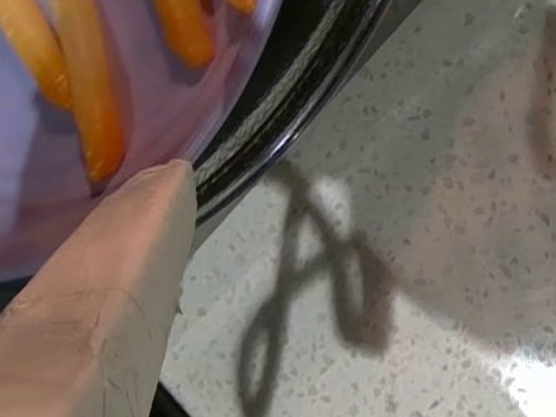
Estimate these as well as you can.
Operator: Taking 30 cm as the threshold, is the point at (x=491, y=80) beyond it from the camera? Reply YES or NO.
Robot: NO
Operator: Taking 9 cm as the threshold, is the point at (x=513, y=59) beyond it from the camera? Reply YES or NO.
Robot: YES
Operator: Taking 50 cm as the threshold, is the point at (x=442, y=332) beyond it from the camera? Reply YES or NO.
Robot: NO
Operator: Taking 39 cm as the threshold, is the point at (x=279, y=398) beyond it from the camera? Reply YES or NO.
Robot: NO
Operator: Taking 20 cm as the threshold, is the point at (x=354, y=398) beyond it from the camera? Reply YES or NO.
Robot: YES
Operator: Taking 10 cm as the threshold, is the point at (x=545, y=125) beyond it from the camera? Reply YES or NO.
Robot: YES
